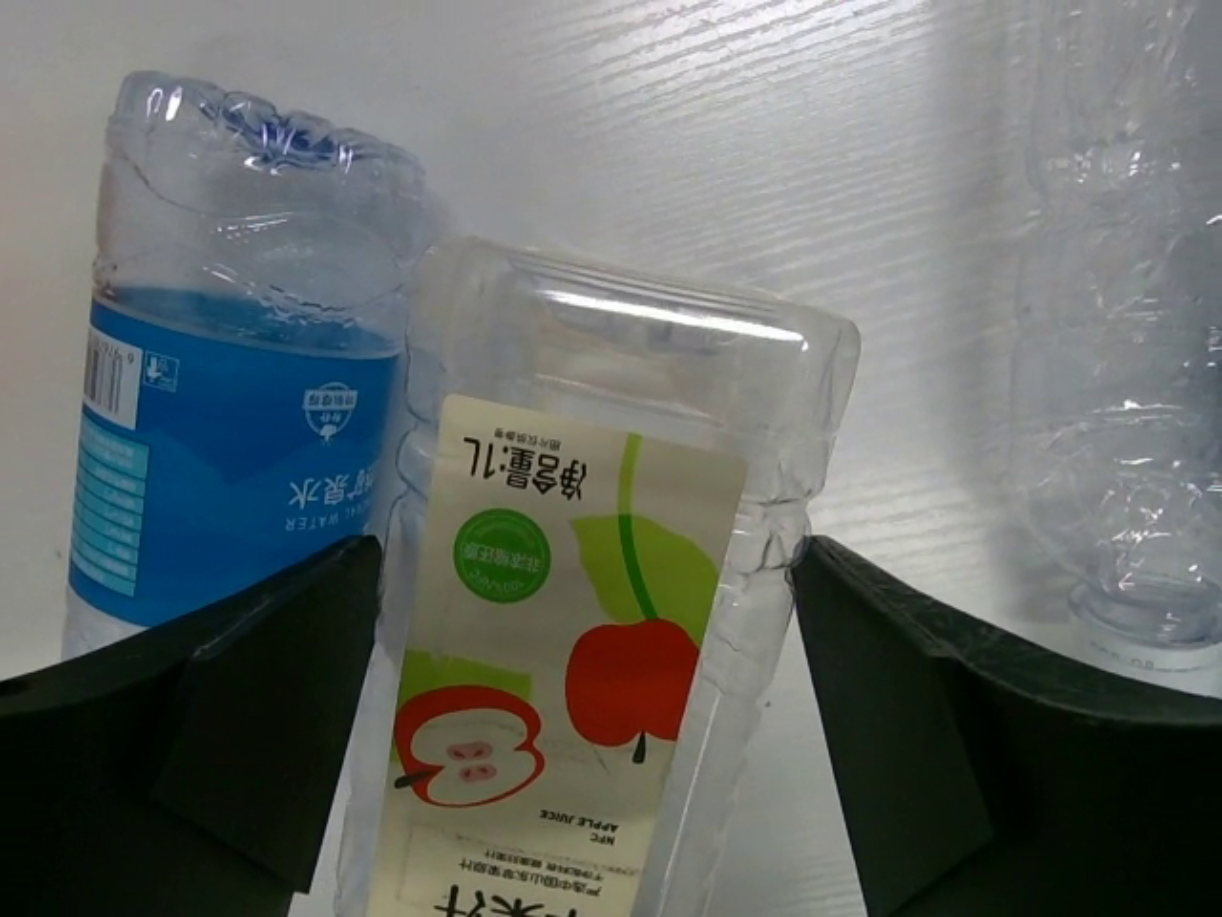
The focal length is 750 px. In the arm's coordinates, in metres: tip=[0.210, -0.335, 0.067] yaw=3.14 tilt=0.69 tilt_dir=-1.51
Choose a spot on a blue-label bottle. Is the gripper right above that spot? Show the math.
Blue-label bottle: at (212, 440)
Where the gripper would land: (587, 550)
Offset right in the picture: about -0.073 m
Offset up in the picture: about 0.023 m
Picture right, in the arm's axes = (cos(yaw), sin(yaw)) = (cos(3.14), sin(3.14)) = (-1.000, 0.002)
Picture up, in the arm's axes = (-sin(yaw), cos(yaw)) = (-0.002, -1.000)
Move = offset right * picture right + offset up * picture up = -0.073 * (-1.000, 0.002) + 0.023 * (-0.002, -1.000) = (0.073, -0.023) m
Goal = tip + move = (0.210, -0.335) + (0.073, -0.023) = (0.283, -0.358) m
Length of the move = sqrt(0.073^2 + (-0.023)^2) = 0.077 m
Lined up (within 0.02 m)? 0.077 >= 0.02, so no
